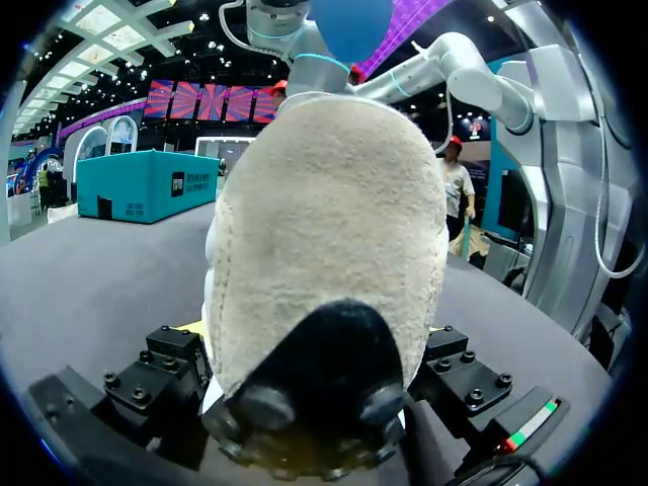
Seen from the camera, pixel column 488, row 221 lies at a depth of 197.5 centimeters.
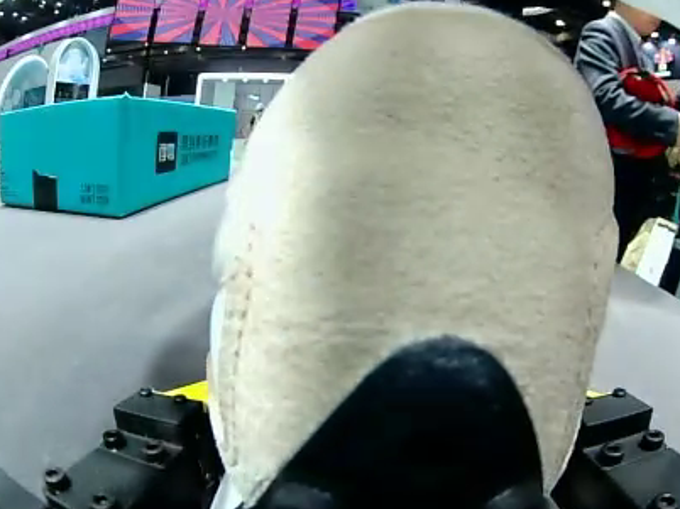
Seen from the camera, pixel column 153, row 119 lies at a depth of 38.8 centimeters.
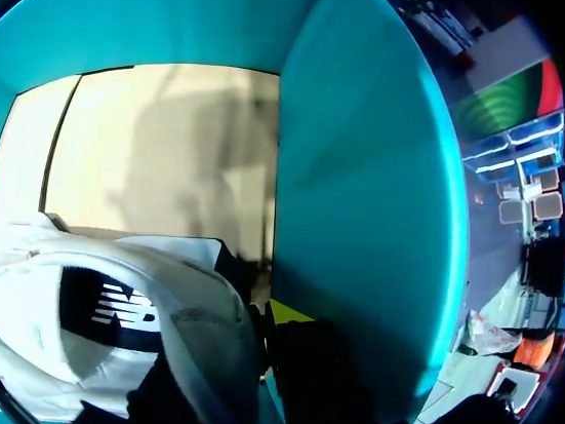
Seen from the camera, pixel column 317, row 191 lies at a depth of 10.5 centimeters.
